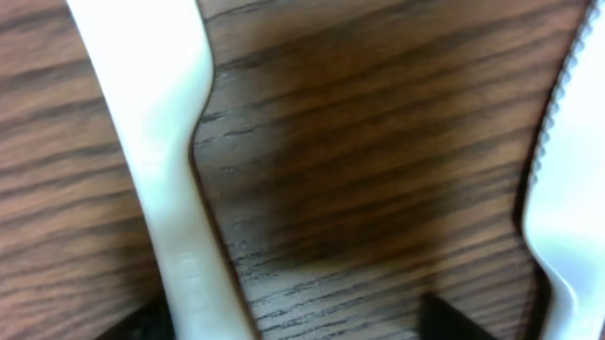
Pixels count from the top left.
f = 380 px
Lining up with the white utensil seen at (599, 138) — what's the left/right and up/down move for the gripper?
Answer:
6.5 cm right; 4.6 cm up.
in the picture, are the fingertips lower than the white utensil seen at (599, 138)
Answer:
Yes.
